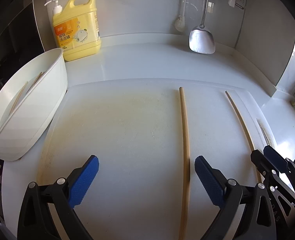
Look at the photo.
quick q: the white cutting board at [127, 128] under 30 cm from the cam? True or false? true
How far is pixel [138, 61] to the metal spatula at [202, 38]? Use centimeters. They're about 22.0 cm apart.
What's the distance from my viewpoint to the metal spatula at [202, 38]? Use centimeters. I'd estimate 28.0 cm.
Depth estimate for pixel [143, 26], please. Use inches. Maybe 12.4 in.
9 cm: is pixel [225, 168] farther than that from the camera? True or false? true
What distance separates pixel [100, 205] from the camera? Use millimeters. It's about 87 mm away.
